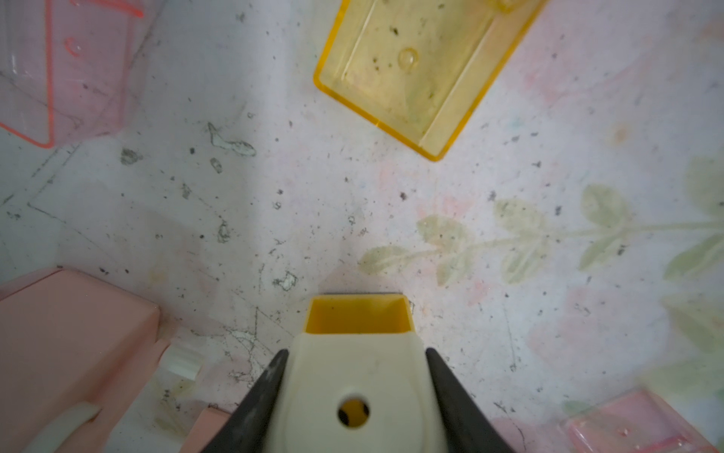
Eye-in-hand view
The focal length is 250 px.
How far does the camera sit from the table located at 510,176?
0.105 metres

How far does the camera sit from the yellow sharpener located at 333,368?
0.077 metres

How far does the camera sit from the yellow tray located at 411,78?
0.096 metres

How far does the camera sit from the spot at 503,352?
0.136 metres

